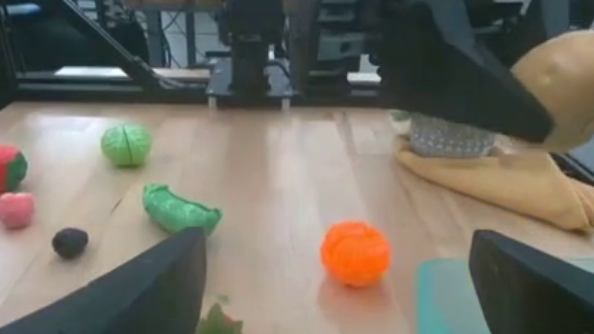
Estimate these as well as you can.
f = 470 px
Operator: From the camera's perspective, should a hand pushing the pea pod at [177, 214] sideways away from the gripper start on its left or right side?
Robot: right
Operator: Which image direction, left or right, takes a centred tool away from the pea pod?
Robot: right
